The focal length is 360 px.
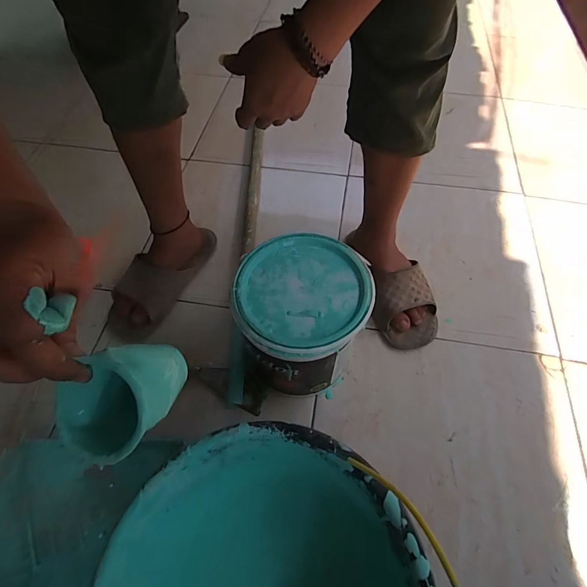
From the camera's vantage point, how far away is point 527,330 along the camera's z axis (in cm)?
63.5

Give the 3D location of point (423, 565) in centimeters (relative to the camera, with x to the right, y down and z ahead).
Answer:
(11.1, 23.3, 30.8)

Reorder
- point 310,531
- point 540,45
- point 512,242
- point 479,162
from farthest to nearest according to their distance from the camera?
point 540,45
point 479,162
point 512,242
point 310,531

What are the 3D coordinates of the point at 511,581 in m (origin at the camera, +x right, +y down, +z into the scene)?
(0.283, 0.374, 0.467)

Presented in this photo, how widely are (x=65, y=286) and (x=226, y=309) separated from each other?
417 millimetres

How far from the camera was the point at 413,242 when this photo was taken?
29.17 inches

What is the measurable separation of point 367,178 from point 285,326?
29.7cm

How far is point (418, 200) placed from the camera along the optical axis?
0.782 meters

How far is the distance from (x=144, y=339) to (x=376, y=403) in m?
0.403

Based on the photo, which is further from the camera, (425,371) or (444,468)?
(425,371)

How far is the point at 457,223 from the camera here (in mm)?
763

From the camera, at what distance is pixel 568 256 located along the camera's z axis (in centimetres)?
71.8

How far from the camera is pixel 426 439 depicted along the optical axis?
549 mm

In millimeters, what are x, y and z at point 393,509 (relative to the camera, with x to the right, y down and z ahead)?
(92, 198, 331)

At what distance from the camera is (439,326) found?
0.646 m

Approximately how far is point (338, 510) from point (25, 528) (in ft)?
1.327

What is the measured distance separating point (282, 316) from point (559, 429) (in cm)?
47.7

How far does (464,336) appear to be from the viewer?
63.3 centimetres

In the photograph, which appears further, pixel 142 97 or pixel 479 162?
pixel 479 162

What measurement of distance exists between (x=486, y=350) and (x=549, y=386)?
10.7 centimetres

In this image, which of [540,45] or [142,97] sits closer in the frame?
[142,97]

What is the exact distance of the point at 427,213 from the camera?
2.529 feet

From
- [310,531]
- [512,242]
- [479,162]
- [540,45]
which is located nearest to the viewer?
[310,531]
